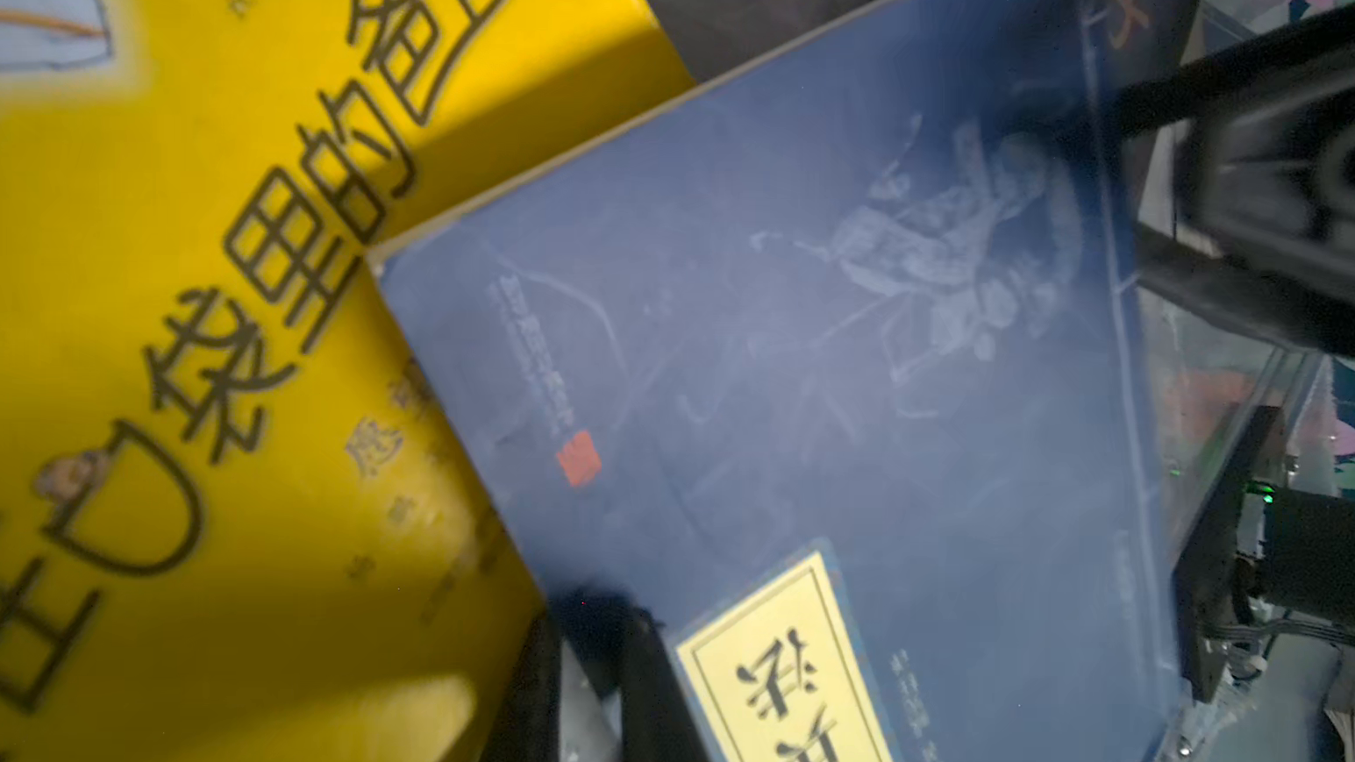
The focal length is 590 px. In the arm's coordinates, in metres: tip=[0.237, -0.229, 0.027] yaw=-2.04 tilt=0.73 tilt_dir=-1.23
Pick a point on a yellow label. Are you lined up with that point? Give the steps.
Yellow label: at (773, 671)
Where the gripper would land if lowered straight down: (590, 650)
Offset right in the picture ≈ 0.035 m
Offset up in the picture ≈ -0.009 m
Picture right, in the arm's axes = (cos(yaw), sin(yaw)) = (cos(-2.04), sin(-2.04)) = (-0.452, -0.892)
Picture up, in the arm's axes = (-sin(yaw), cos(yaw)) = (0.892, -0.452)
Move = offset right * picture right + offset up * picture up = 0.035 * (-0.452, -0.892) + (-0.009) * (0.892, -0.452) = (-0.024, -0.027) m
Target = tip + move = (0.237, -0.229) + (-0.024, -0.027) = (0.213, -0.256) m
Distance to move = sqrt((-0.024)^2 + (-0.027)^2) = 0.036 m
Lined up (within 0.02 m)? 0.036 >= 0.02, so no
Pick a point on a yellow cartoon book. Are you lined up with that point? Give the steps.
Yellow cartoon book: at (182, 28)
Where the gripper would land if lowered straight down: (590, 650)
Offset right in the picture ≈ -0.055 m
Offset up in the picture ≈ 0.081 m
Picture right, in the arm's axes = (cos(yaw), sin(yaw)) = (cos(-2.04), sin(-2.04)) = (-0.452, -0.892)
Picture up, in the arm's axes = (-sin(yaw), cos(yaw)) = (0.892, -0.452)
Move = offset right * picture right + offset up * picture up = -0.055 * (-0.452, -0.892) + 0.081 * (0.892, -0.452) = (0.097, 0.012) m
Target = tip + move = (0.237, -0.229) + (0.097, 0.012) = (0.334, -0.217) m
Distance to move = sqrt(0.097^2 + 0.012^2) = 0.098 m
Lined up (within 0.02 m)? 0.098 >= 0.02, so no
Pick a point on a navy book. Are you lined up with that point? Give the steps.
Navy book: at (773, 338)
Where the gripper would land if lowered straight down: (590, 650)
Offset right in the picture ≈ 0.027 m
Offset up in the picture ≈ 0.047 m
Picture right, in the arm's axes = (cos(yaw), sin(yaw)) = (cos(-2.04), sin(-2.04)) = (-0.452, -0.892)
Picture up, in the arm's axes = (-sin(yaw), cos(yaw)) = (0.892, -0.452)
Move = offset right * picture right + offset up * picture up = 0.027 * (-0.452, -0.892) + 0.047 * (0.892, -0.452) = (0.030, -0.045) m
Target = tip + move = (0.237, -0.229) + (0.030, -0.045) = (0.267, -0.274) m
Distance to move = sqrt(0.030^2 + (-0.045)^2) = 0.054 m
Lined up (within 0.02 m)? 0.054 >= 0.02, so no
